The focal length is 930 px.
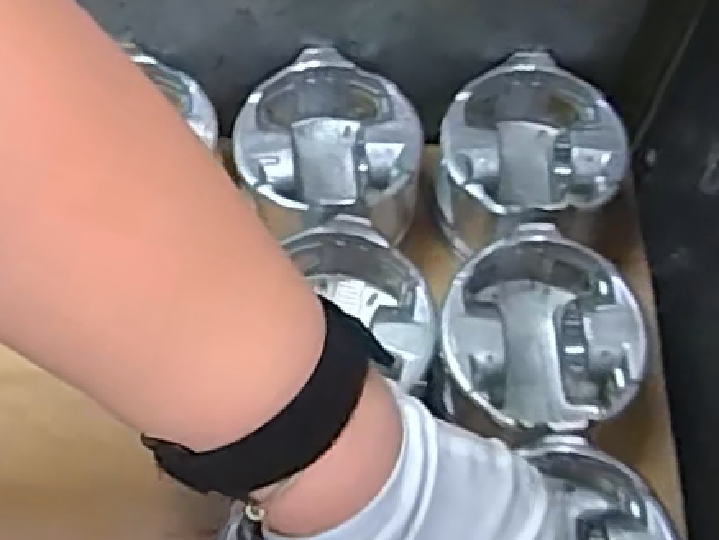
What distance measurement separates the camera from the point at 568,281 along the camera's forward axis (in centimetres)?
50.4

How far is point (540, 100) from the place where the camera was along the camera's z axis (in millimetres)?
551

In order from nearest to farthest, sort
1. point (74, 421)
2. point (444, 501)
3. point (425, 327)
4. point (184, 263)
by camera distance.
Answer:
point (184, 263) → point (444, 501) → point (425, 327) → point (74, 421)

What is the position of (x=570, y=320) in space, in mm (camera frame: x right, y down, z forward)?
(109, 26, 479)

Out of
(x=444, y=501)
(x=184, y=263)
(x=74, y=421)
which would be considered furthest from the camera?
(x=74, y=421)

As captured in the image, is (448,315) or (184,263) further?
(448,315)

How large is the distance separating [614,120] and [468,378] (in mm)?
175

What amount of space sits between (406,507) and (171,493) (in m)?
0.199

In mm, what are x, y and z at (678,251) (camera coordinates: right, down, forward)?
(187, -11, 541)

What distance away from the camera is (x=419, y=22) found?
1.639 feet

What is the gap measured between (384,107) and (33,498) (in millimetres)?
281

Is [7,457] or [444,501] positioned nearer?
[444,501]

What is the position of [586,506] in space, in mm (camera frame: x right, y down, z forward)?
(112, 116, 461)

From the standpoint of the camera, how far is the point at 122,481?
0.489m

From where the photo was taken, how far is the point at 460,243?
548mm

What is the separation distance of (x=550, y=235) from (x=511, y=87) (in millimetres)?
117

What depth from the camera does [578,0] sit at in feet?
1.578

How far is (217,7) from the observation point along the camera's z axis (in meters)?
0.484

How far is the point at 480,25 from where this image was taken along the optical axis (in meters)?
0.502

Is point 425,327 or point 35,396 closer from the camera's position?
point 425,327

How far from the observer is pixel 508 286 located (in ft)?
1.663

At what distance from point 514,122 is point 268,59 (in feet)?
0.503

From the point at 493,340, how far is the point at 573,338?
0.176 ft
